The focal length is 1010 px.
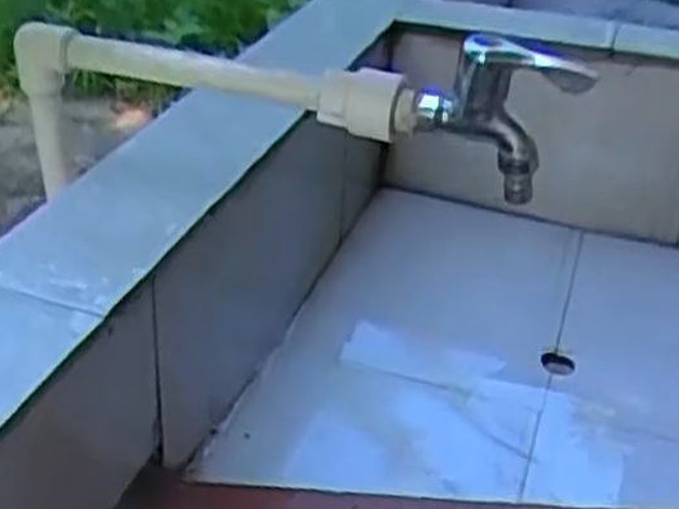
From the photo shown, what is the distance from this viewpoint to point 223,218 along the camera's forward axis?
3.244 feet

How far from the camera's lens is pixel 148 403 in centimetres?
59.6

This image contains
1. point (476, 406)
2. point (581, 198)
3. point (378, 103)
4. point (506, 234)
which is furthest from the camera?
point (476, 406)

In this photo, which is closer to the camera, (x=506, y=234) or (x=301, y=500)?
(x=301, y=500)

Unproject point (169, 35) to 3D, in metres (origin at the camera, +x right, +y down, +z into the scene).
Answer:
(-0.437, -0.563, 2.571)

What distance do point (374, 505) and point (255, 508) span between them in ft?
0.227

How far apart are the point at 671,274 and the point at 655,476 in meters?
0.244

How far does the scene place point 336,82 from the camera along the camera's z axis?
0.535 meters

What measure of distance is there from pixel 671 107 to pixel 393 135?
36.1 cm

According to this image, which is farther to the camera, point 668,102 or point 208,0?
point 208,0

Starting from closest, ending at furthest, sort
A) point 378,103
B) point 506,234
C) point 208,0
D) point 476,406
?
point 378,103 < point 506,234 < point 476,406 < point 208,0

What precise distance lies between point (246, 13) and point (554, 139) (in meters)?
1.634

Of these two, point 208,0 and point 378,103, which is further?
point 208,0

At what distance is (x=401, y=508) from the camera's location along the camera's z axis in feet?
1.814

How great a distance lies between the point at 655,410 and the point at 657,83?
361 millimetres

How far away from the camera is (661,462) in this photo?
741 mm

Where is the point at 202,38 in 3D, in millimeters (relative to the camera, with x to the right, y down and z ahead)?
(-349, -549, 2555)

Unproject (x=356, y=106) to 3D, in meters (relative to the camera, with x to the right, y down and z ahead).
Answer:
(0.009, -0.079, 0.535)

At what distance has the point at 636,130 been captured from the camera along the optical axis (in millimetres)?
830

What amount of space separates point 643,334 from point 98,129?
1784 millimetres

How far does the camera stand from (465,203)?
0.970 metres

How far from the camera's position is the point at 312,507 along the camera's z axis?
1.882 ft

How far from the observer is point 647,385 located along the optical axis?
991 mm
